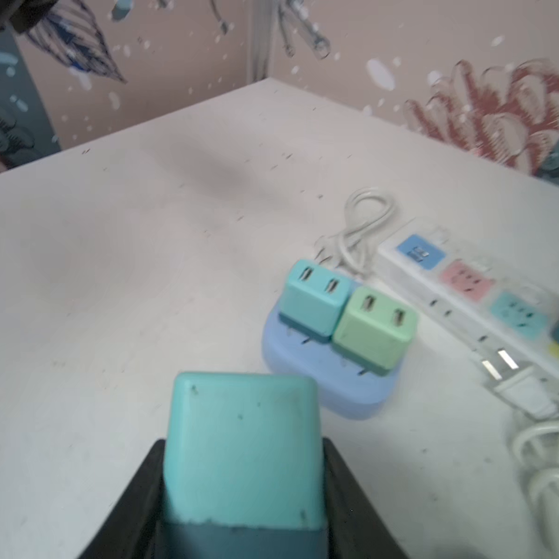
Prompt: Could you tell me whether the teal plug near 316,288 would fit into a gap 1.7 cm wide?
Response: no

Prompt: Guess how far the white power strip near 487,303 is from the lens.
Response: It's roughly 0.259 m from the lens.

